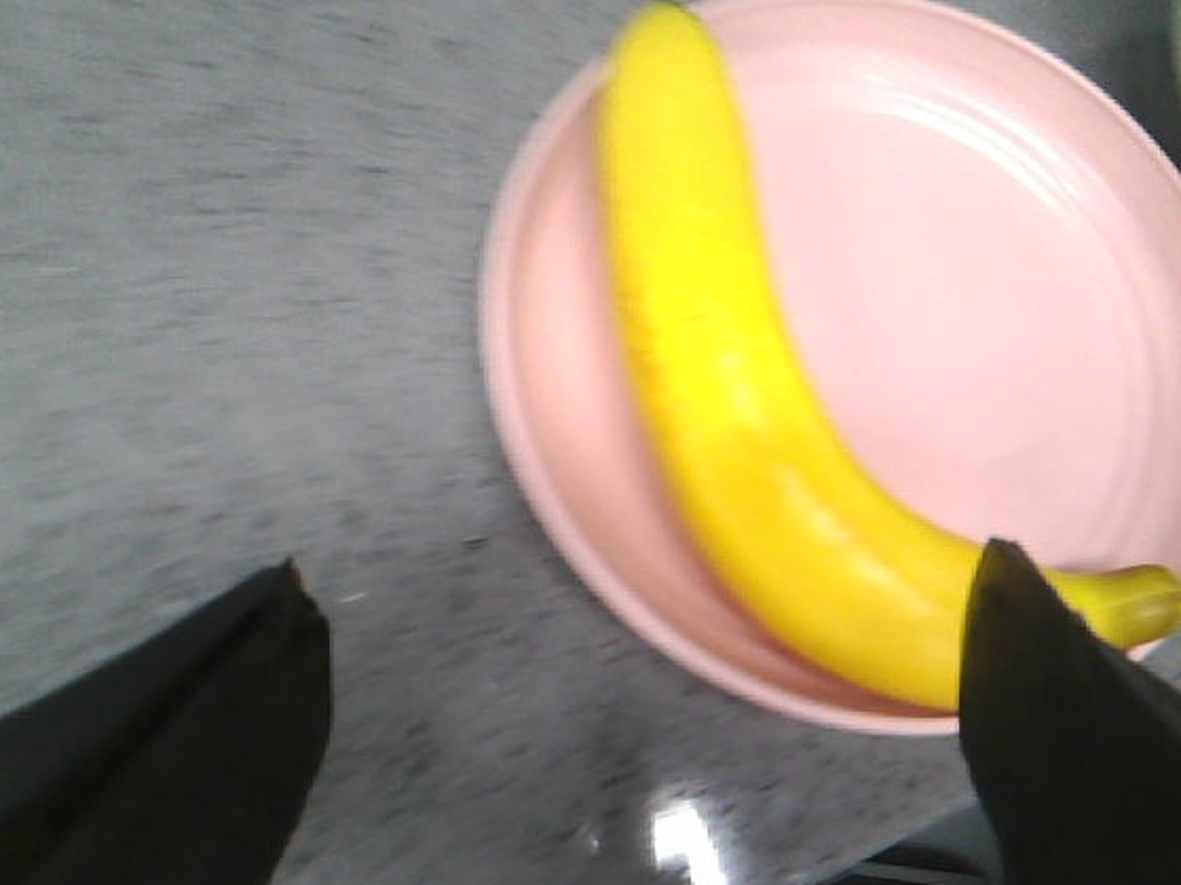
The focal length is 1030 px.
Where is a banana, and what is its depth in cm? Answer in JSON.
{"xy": [727, 387], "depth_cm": 21.7}
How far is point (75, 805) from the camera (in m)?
0.069
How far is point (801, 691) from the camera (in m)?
0.222
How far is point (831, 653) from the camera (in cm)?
21.6
